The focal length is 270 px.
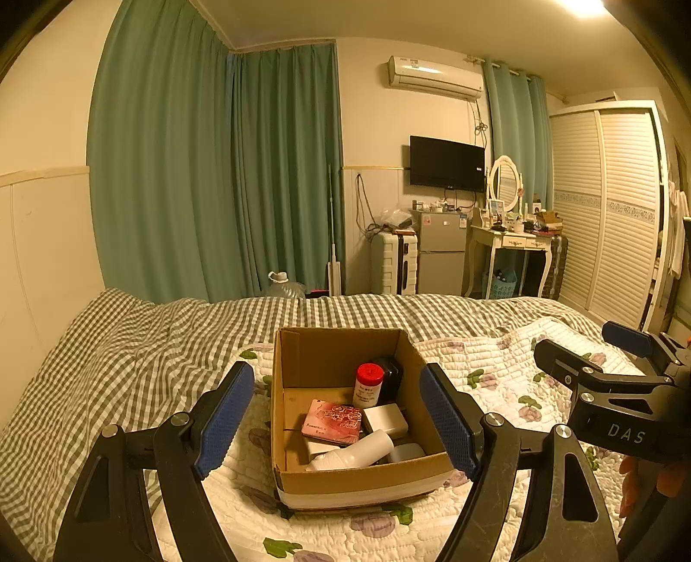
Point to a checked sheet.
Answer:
(130,337)

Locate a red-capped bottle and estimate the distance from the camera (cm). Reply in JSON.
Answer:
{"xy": [368, 384], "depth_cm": 33.0}

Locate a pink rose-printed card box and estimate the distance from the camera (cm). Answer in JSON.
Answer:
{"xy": [331, 422], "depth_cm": 30.8}

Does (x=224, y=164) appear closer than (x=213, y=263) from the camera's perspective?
No

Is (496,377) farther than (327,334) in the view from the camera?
Yes

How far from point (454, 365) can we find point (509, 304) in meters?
0.350

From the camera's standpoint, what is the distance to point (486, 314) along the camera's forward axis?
22.55 inches

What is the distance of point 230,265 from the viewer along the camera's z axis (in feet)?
6.399

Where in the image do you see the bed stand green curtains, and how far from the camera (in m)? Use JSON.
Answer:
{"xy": [216, 173], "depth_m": 1.603}

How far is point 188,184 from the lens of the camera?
1.241 m

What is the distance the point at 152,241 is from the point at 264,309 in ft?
2.689

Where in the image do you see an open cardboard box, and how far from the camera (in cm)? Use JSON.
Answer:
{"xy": [337, 350], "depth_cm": 38.2}

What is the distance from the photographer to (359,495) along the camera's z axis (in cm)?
19.8

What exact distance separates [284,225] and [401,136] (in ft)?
4.134

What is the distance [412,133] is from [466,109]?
65.8 cm

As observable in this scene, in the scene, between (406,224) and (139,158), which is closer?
(139,158)

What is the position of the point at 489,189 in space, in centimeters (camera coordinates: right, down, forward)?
(136.5, -93.4, 192.0)

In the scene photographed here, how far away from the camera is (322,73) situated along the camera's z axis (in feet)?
5.572

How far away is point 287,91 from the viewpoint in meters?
1.765

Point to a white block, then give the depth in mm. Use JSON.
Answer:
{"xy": [385, 420], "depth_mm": 320}

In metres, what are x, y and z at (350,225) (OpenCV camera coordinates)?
(0.130, -0.593, 2.169)

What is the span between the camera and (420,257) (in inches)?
73.62

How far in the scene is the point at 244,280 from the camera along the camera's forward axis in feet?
7.427
